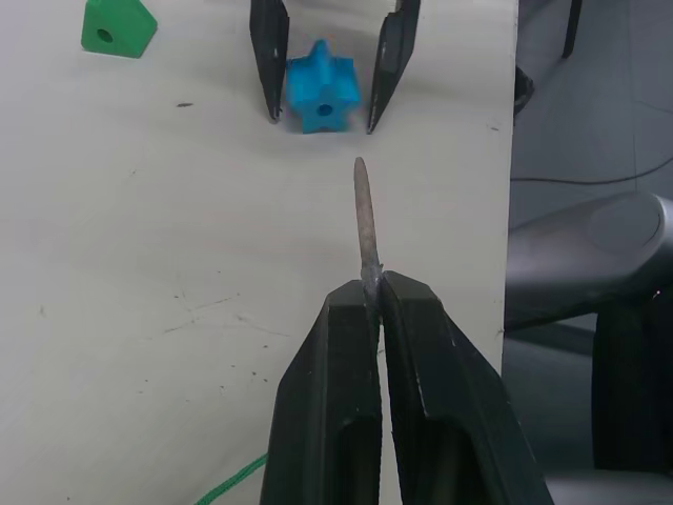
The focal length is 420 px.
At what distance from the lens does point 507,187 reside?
0.200 m

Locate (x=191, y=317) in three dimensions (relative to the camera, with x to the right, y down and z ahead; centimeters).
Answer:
(-5.8, 2.7, 16.5)

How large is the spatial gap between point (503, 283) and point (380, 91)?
0.104m

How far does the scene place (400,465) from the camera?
0.071m

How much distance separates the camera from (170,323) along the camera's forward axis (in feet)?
0.540

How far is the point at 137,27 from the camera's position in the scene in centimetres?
21.8

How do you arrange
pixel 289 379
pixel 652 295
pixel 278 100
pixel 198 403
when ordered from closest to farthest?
pixel 289 379
pixel 198 403
pixel 278 100
pixel 652 295

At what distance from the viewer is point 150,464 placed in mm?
142

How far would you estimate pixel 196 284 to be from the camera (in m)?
0.170

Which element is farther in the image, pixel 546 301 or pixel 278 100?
pixel 546 301

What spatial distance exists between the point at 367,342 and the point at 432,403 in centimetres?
1.4

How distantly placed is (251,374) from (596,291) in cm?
33.7

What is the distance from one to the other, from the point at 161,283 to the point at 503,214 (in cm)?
15.4

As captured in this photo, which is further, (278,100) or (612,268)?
(612,268)

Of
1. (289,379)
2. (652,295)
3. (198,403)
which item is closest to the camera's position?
(289,379)

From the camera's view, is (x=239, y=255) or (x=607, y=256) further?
(x=607, y=256)

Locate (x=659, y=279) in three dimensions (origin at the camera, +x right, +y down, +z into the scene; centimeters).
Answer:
(26.4, 2.4, 33.2)

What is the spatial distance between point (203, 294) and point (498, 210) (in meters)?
0.136

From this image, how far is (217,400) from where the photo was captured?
15.3 centimetres

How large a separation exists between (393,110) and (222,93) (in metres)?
0.090

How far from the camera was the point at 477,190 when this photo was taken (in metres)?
0.194

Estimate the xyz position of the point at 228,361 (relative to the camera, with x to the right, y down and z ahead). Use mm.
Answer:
(-42, 43, 159)

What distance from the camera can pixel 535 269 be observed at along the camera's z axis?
37.9 cm
